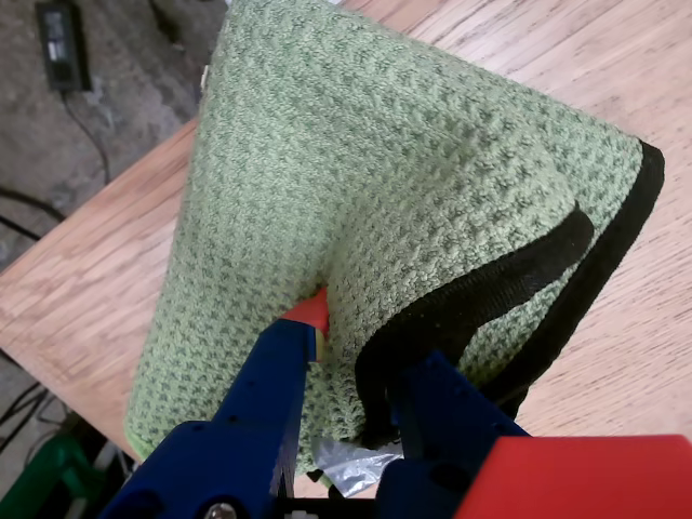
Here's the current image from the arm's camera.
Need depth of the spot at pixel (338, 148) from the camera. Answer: 19.0 cm
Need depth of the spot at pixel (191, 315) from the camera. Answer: 20.8 cm
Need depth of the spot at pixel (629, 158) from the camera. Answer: 18.5 cm
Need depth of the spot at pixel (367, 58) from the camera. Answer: 18.0 cm
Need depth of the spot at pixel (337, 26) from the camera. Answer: 18.2 cm
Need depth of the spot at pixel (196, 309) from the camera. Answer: 20.8 cm
